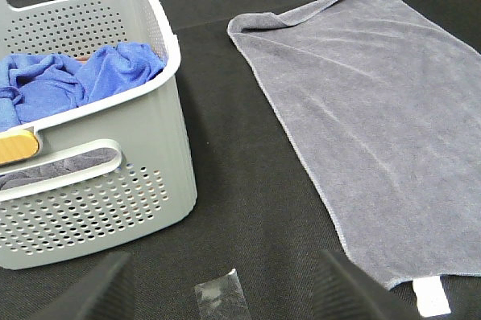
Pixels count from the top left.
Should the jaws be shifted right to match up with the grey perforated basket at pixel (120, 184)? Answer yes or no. no
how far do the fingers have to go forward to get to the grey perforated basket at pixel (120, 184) approximately 23.2 cm
